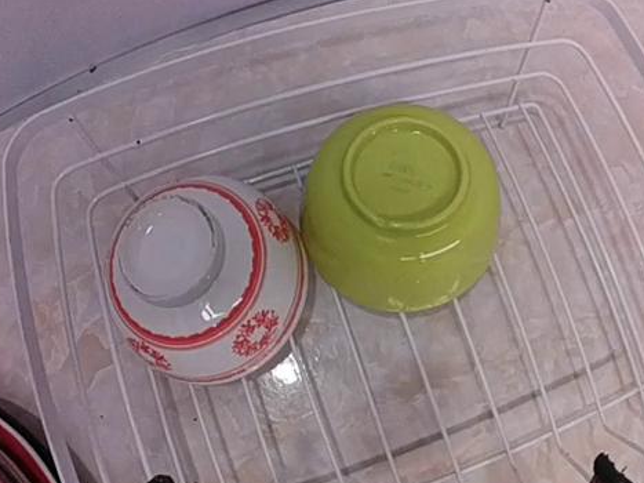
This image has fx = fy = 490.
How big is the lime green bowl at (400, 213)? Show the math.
Actual span ≈ 10.4 cm
Opposite edges: (400, 105), (400, 311)
Apparent span = 311 − 105 = 206 px
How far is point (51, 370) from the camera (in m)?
0.254
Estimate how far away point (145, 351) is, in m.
0.213
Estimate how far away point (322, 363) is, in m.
0.271
